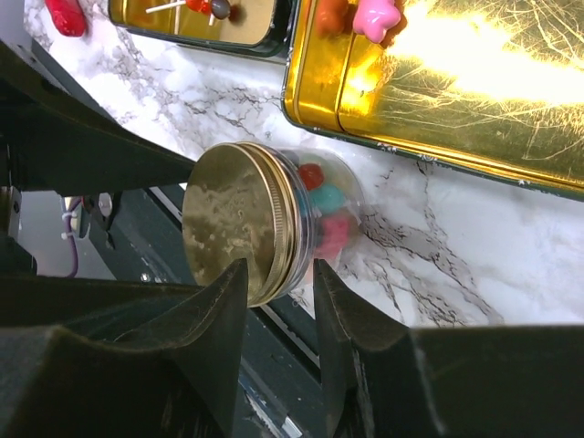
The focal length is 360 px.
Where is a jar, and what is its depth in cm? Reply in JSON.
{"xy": [280, 210], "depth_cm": 15.4}
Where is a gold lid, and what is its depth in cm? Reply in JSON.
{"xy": [238, 205], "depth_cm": 16.9}
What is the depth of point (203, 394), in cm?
7.7
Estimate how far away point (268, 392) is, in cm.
27.7
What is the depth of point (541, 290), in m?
0.156
